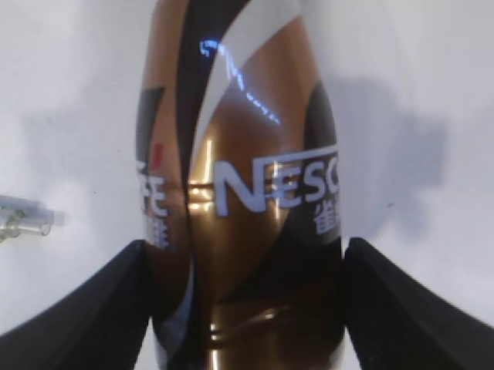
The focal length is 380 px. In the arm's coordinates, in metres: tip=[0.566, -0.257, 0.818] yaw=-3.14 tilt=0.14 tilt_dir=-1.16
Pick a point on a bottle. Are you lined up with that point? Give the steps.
Bottle: at (237, 154)
Going straight down, the gripper lands at: (244, 249)
Error right in the picture ≈ -0.001 m
Error up in the picture ≈ 0.038 m
Picture right, in the arm's axes = (cos(yaw), sin(yaw)) = (cos(-3.14), sin(-3.14)) = (-1.000, -0.002)
Picture up, in the arm's axes = (-sin(yaw), cos(yaw)) = (0.002, -1.000)
Move = error right * picture right + error up * picture up = -0.001 * (-1.000, -0.002) + 0.038 * (0.002, -1.000) = (0.001, -0.038) m
New position = tip + move = (0.566, -0.257) + (0.001, -0.038) = (0.567, -0.295) m
Length of the move = sqrt(0.001^2 + (-0.038)^2) = 0.038 m
Lined up (within 0.02 m)? 0.038 >= 0.02, so no
